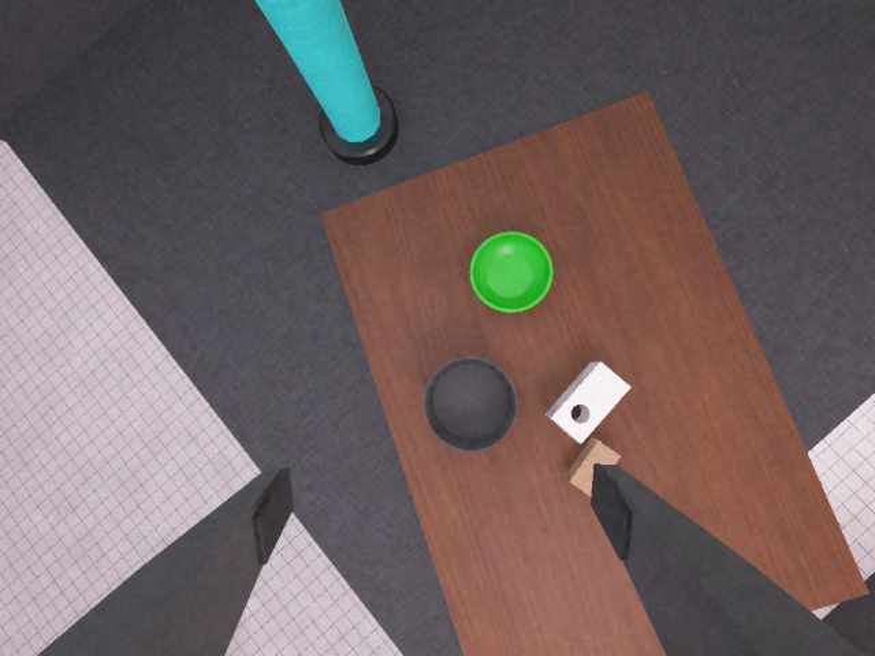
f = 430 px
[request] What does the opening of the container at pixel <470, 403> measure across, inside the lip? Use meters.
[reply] 0.090 meters.
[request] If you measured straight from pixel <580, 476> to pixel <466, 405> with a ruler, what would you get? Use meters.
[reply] 0.134 meters.
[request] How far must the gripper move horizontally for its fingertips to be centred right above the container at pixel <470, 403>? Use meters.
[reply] 0.010 meters.
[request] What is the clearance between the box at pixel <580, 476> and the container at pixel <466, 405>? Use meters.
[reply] 0.081 meters.
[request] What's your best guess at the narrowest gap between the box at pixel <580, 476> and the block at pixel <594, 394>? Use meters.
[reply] 0.014 meters.
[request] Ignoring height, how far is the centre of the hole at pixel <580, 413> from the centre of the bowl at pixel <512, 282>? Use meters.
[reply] 0.160 meters.
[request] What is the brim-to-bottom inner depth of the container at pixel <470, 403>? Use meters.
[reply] 0.043 meters.
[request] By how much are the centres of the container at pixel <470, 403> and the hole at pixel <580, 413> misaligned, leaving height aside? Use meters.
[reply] 0.109 meters.
